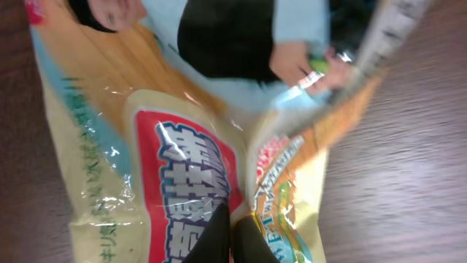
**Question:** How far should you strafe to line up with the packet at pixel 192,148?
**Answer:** Left 0.7 in

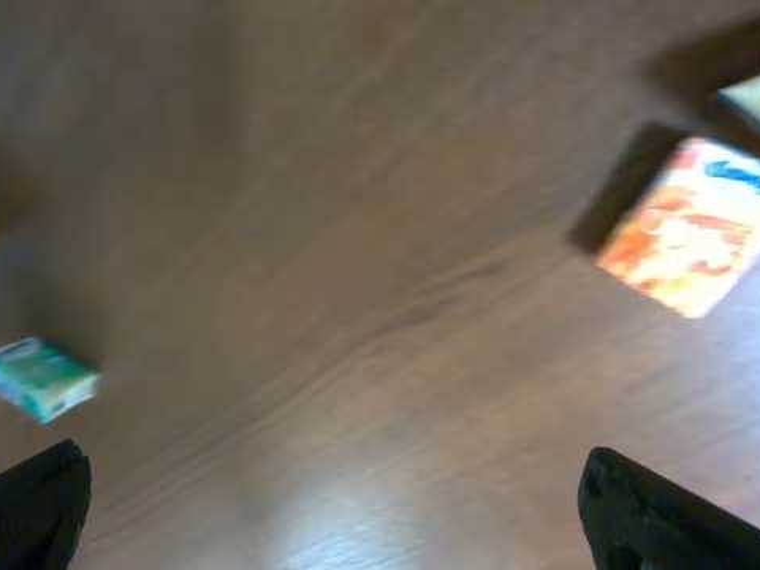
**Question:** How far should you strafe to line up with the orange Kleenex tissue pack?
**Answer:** Right 6.7 in

